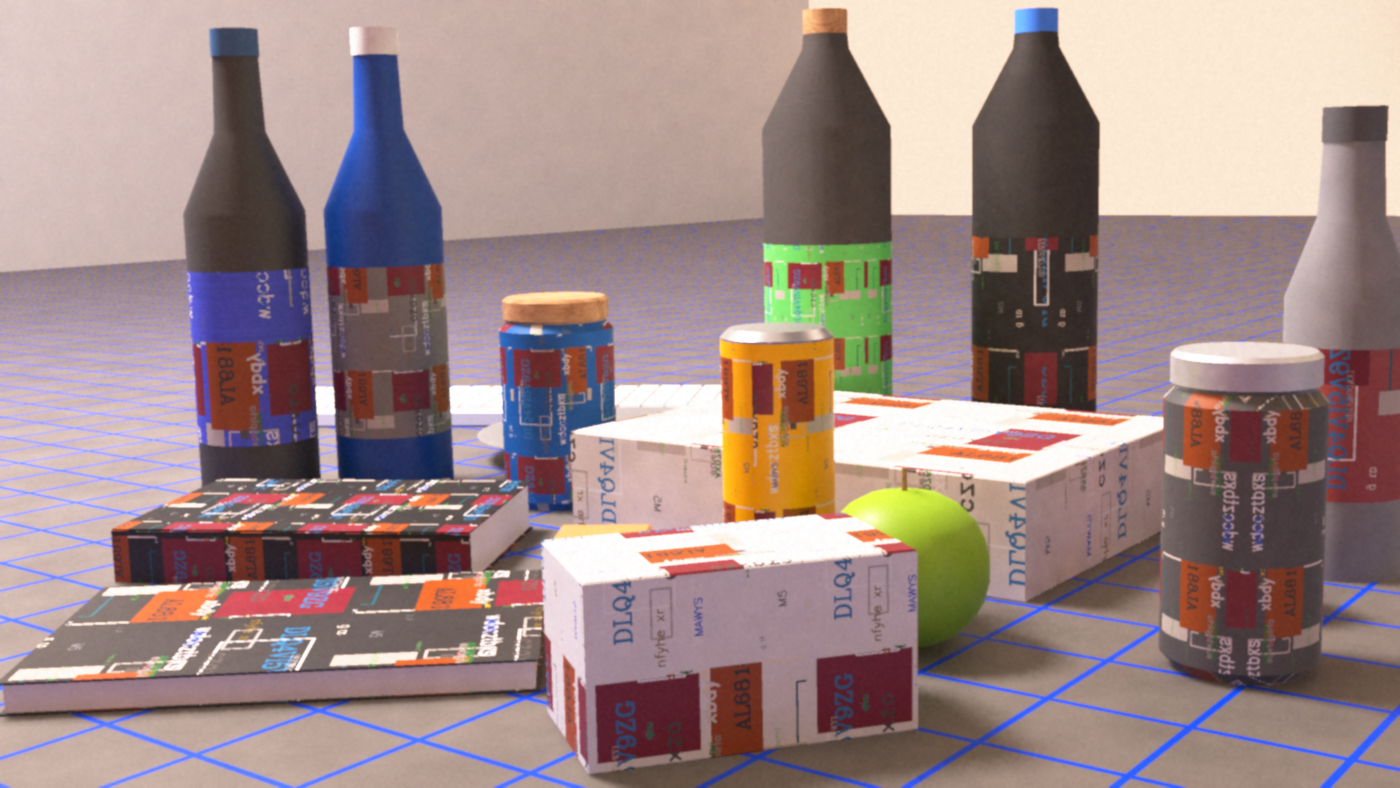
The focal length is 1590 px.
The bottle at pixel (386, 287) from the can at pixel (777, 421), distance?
37.7 centimetres
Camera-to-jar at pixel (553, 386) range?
96.8 centimetres
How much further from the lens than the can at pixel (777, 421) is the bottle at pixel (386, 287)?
28.5 centimetres
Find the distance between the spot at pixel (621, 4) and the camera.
524.5 centimetres
